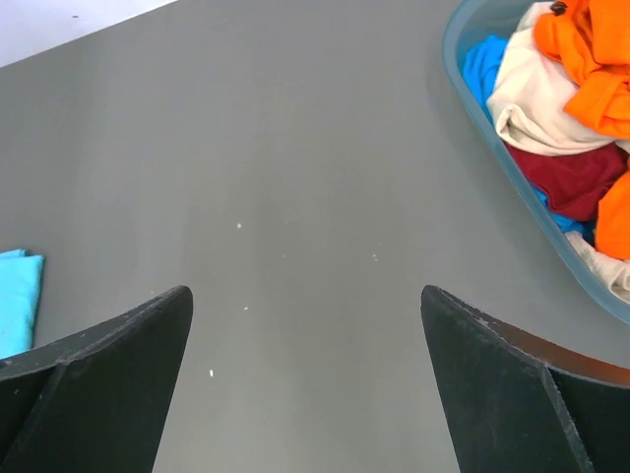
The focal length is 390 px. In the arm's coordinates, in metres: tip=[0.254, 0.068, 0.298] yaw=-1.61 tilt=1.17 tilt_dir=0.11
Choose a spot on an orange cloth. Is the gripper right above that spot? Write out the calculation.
Orange cloth: at (613, 217)
Spot straight below the gripper: (400, 326)
Offset right in the image ≈ 0.182 m
Offset up in the image ≈ 0.078 m
Image right, in the arm's axes = (cos(yaw), sin(yaw)) = (cos(-1.61), sin(-1.61)) = (-0.039, -0.999)
Image up, in the arm's axes = (-sin(yaw), cos(yaw)) = (0.999, -0.039)
Move = offset right · image right + offset up · image up = 0.182 · (-0.039, -0.999) + 0.078 · (0.999, -0.039) = (0.071, -0.185) m
New position = tip + move = (0.254, 0.068) + (0.071, -0.185) = (0.325, -0.117) m
Distance to move = √(0.071² + (-0.185)²) = 0.198 m
Lined up (within 0.02 m)? 0.198 ≥ 0.02, so no
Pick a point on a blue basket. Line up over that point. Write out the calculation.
Blue basket: at (477, 19)
Spot straight below the gripper: (400, 326)
Offset right in the image ≈ 0.104 m
Offset up in the image ≈ 0.291 m
Image right, in the arm's axes = (cos(yaw), sin(yaw)) = (cos(-1.61), sin(-1.61)) = (-0.039, -0.999)
Image up, in the arm's axes = (-sin(yaw), cos(yaw)) = (0.999, -0.039)
Move = offset right · image right + offset up · image up = 0.104 · (-0.039, -0.999) + 0.291 · (0.999, -0.039) = (0.287, -0.115) m
New position = tip + move = (0.254, 0.068) + (0.287, -0.115) = (0.541, -0.047) m
Distance to move = √(0.287² + (-0.115)²) = 0.309 m
Lined up before moving (within 0.02 m)? 0.309 ≥ 0.02, so no
